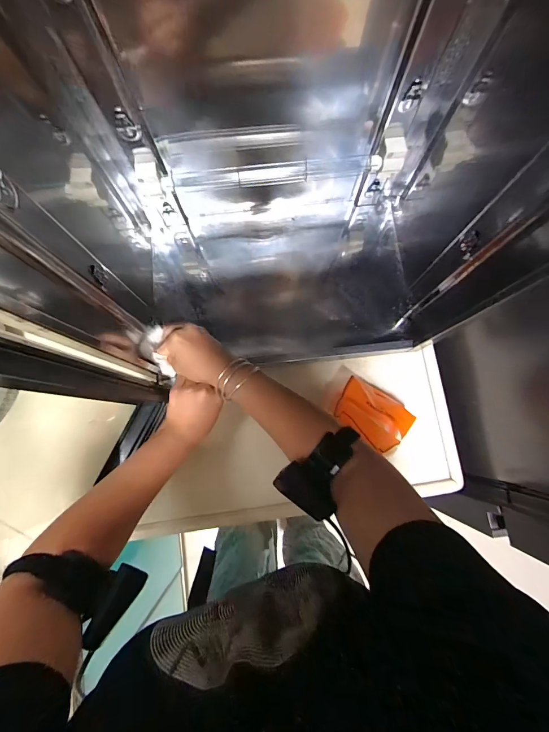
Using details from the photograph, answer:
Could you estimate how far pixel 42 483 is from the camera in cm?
54.3

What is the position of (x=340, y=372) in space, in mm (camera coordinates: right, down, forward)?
(108, 11, 548)

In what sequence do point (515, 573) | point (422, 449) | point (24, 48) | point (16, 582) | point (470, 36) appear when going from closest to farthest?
point (16, 582)
point (24, 48)
point (470, 36)
point (515, 573)
point (422, 449)

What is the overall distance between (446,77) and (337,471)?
0.47 meters

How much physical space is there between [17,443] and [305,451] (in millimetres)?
473

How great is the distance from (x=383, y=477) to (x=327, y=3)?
1012 mm

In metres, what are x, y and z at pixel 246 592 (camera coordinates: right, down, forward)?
(-0.025, 0.201, 0.297)

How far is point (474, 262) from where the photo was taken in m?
0.36

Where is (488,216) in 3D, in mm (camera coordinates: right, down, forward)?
(211, -148, 329)

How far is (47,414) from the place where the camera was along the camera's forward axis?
560 mm

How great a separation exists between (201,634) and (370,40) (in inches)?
32.08

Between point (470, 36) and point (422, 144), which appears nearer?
point (470, 36)

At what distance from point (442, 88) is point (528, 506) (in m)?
0.53

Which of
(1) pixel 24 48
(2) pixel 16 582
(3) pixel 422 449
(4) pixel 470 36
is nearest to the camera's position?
(2) pixel 16 582

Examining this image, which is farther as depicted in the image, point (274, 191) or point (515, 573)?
point (274, 191)

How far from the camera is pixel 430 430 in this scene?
54.7 cm

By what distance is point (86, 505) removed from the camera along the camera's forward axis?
0.35m

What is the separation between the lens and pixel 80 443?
1.896ft

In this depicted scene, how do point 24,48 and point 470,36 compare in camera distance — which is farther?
point 470,36

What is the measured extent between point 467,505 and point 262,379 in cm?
38.6

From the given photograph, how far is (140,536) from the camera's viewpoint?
46.9 centimetres

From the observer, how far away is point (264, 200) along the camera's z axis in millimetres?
605

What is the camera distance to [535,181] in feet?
0.90
